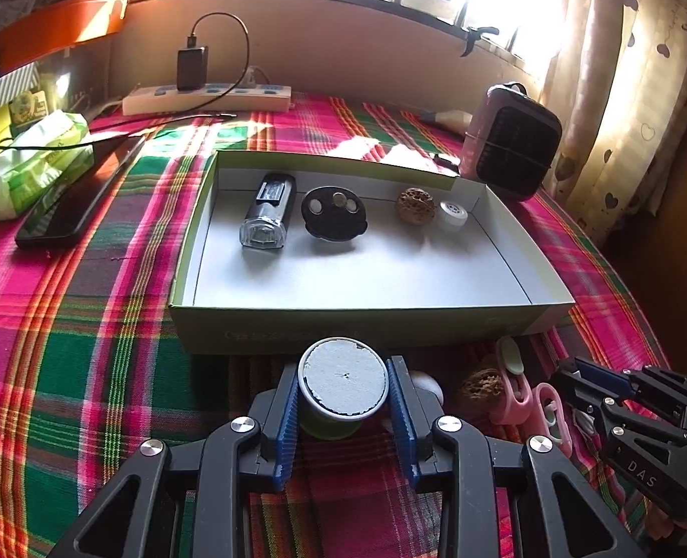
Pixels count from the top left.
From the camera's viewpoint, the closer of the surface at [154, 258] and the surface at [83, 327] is the surface at [83, 327].
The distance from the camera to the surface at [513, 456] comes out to 6.4 centimeters.
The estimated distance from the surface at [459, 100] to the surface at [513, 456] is 68.3 centimeters.
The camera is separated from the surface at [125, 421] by 10.1 centimeters.
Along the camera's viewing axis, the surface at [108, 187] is 19.5 centimeters out.
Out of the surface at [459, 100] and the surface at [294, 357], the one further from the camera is the surface at [459, 100].
